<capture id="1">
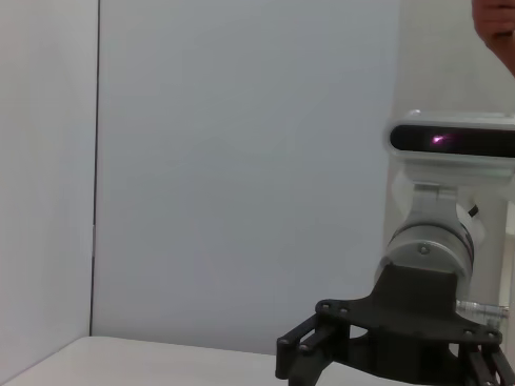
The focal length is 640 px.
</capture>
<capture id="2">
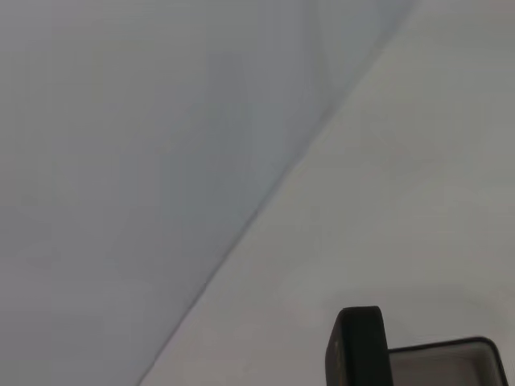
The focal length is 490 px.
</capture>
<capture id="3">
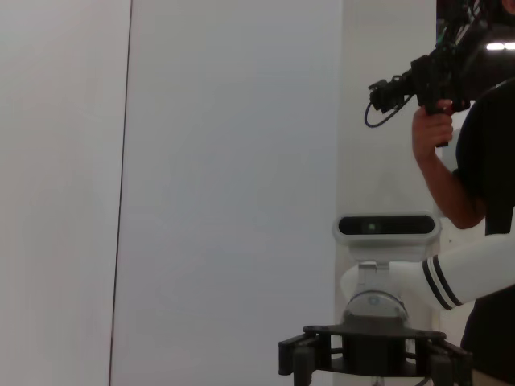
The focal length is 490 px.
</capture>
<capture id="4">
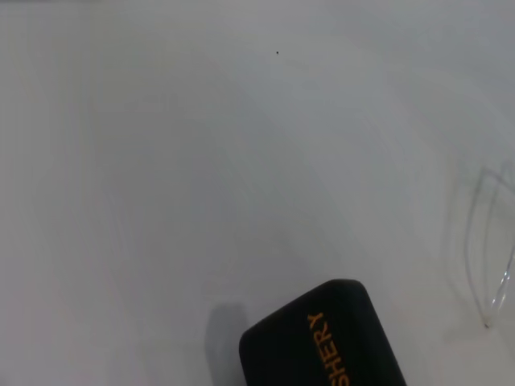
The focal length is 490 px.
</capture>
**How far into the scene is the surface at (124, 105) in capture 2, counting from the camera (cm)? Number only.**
32.6

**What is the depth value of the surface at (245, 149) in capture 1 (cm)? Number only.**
79.4

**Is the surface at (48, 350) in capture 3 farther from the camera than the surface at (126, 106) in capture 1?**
no

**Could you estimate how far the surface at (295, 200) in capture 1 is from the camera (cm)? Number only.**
79.8

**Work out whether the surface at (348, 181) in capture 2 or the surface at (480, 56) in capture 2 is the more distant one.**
surface at (480, 56) in capture 2

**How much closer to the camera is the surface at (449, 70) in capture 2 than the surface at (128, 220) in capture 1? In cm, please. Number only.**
31.7

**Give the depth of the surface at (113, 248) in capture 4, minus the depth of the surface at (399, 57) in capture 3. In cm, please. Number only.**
-170.1

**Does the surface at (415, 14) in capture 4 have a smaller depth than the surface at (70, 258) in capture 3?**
yes

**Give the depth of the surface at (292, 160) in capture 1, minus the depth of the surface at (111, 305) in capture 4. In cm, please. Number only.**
54.9

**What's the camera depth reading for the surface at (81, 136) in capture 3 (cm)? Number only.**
71.2

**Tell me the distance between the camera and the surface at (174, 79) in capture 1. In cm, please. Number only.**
78.8

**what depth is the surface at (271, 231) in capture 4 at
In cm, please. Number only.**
29.0

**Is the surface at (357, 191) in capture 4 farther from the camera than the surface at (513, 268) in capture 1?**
no

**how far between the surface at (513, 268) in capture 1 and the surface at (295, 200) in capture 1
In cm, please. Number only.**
133.6

